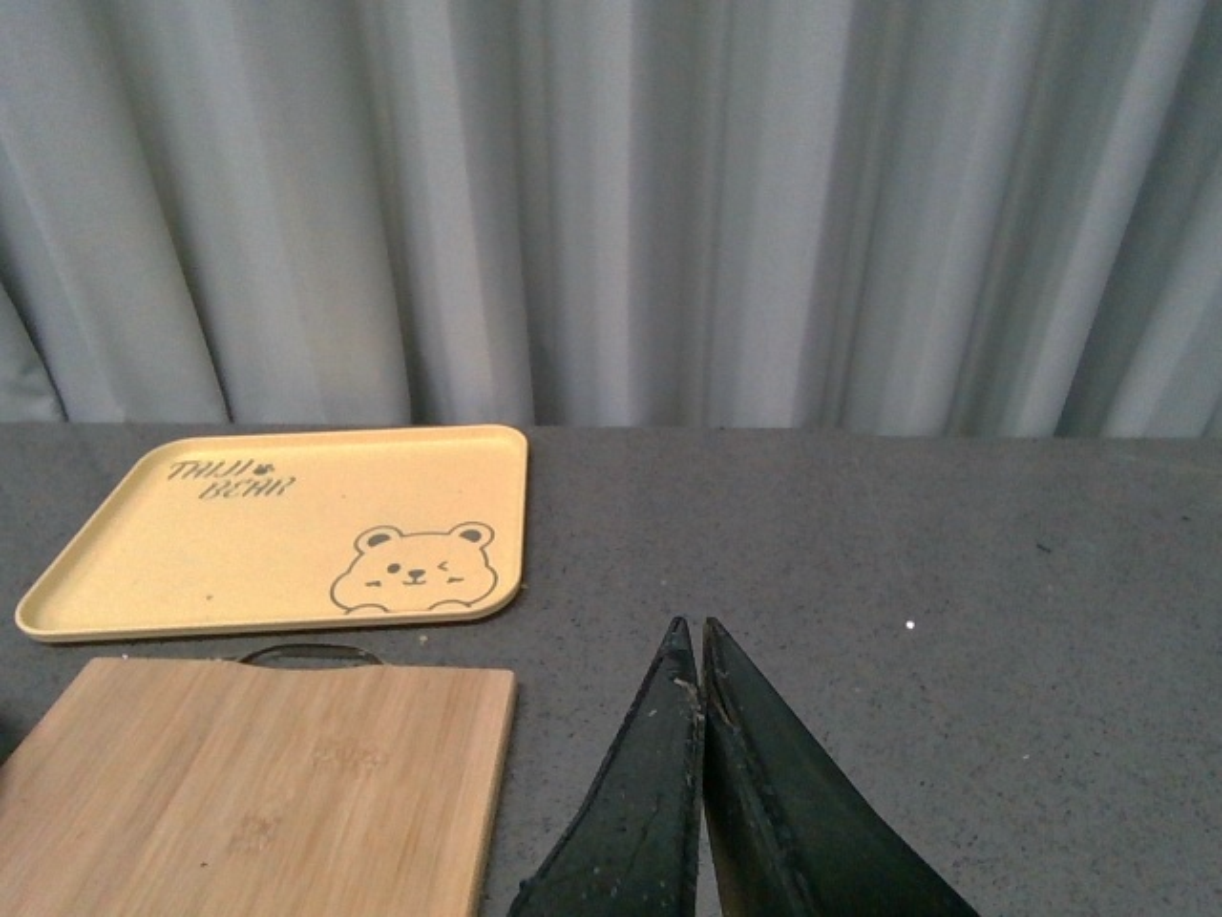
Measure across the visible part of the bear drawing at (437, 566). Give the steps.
True size ≈ 9.6 cm
Endpoints: (347, 571), (490, 564)
Apparent size = √((490 − 347)² + (571 − 564)²) = 143 px
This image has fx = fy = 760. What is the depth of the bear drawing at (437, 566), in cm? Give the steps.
Depth = focal length × true size ÷ apparent size = 760 × 9.6 ÷ 143 = 51.0 cm
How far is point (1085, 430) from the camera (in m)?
0.69
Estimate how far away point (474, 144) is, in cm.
55.6
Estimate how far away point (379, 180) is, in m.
0.59
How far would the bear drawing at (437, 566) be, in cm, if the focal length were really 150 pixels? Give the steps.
Depth = focal length × true size ÷ apparent size = 150 × 9.6 ÷ 143 = 10.1 cm
